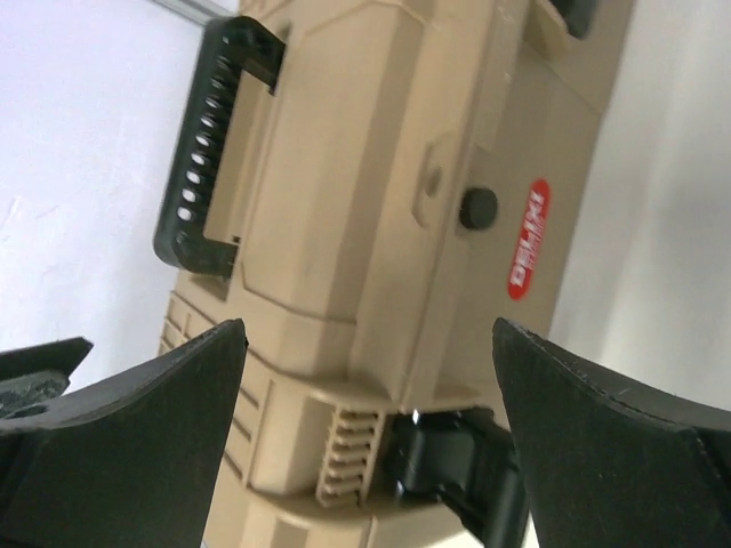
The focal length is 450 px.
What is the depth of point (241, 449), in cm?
22.8
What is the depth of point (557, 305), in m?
0.33
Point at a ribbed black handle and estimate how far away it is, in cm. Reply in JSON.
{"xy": [214, 85], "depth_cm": 26.8}
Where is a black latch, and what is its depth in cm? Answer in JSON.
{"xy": [455, 459], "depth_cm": 22.7}
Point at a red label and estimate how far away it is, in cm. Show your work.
Location: (539, 196)
Opposite edges: (515, 300), (544, 180)
Apparent size = √((544 - 515)² + (300 - 180)²) = 123 px
True size ≈ 7.9 cm
Depth = focal length × true size / apparent size = 450 × 7.9 / 123 = 28.9 cm
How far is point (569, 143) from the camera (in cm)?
29.9
